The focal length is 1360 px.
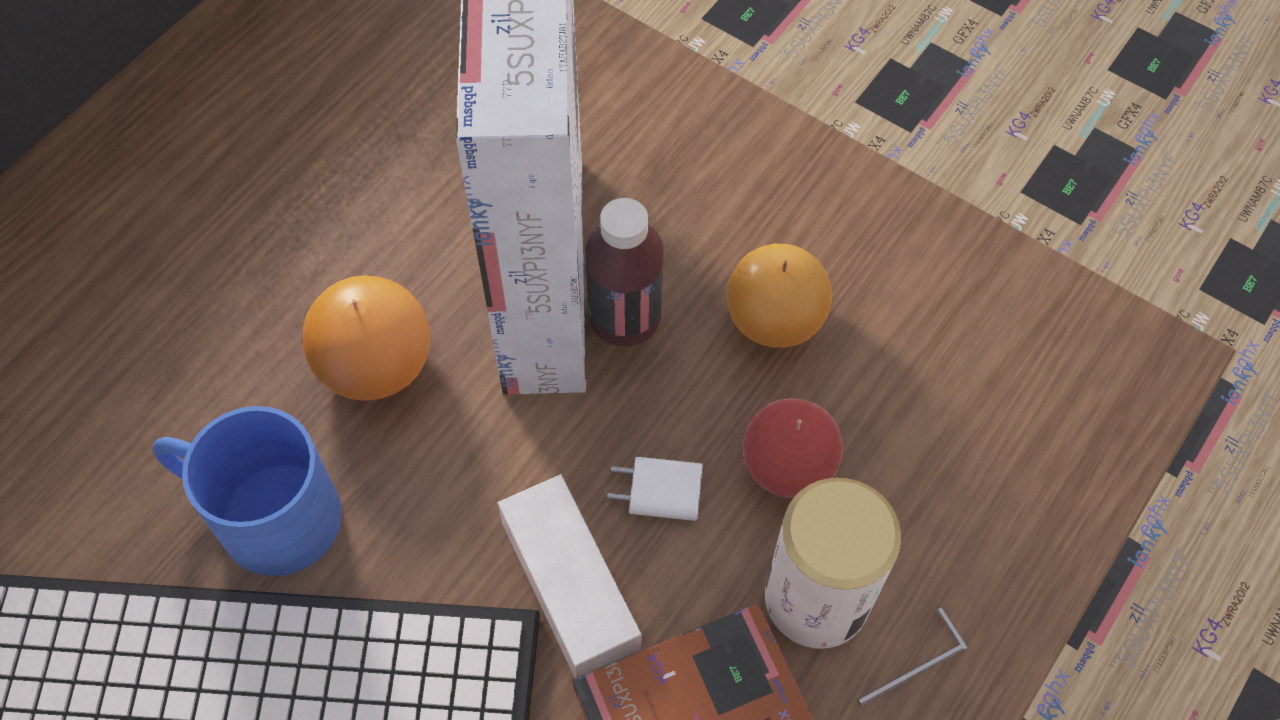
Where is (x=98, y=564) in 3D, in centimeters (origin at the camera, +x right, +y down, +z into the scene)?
(-34.6, 13.1, 87.3)

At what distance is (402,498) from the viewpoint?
0.90 meters

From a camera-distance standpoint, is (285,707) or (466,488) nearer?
(285,707)

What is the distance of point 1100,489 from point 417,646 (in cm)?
45.4

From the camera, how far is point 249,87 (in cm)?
105.7

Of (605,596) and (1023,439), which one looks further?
(1023,439)

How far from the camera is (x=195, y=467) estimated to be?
2.707 ft

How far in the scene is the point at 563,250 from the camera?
2.543 ft

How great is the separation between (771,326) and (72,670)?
1.591ft

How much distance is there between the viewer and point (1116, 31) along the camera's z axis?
222.9cm

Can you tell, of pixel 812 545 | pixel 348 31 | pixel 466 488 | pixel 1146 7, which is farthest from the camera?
pixel 1146 7

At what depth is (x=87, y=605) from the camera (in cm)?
84.2

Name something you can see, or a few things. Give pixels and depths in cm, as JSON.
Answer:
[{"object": "block", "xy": [569, 577], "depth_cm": 83.1}, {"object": "hex key", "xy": [923, 666], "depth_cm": 84.1}]

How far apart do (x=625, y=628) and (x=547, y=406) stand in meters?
0.18

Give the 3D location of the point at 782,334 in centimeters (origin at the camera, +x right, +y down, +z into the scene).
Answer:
(9.5, -1.7, 90.9)

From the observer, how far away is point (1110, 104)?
215.7cm

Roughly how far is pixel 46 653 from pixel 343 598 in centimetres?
17.9

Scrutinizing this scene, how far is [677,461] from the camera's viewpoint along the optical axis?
0.90m
